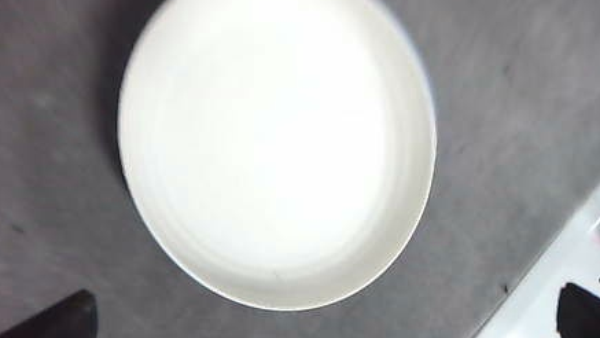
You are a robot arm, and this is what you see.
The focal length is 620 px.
Report fingertip-to-white plate at (280, 133) range. Give it in inches. 10.6
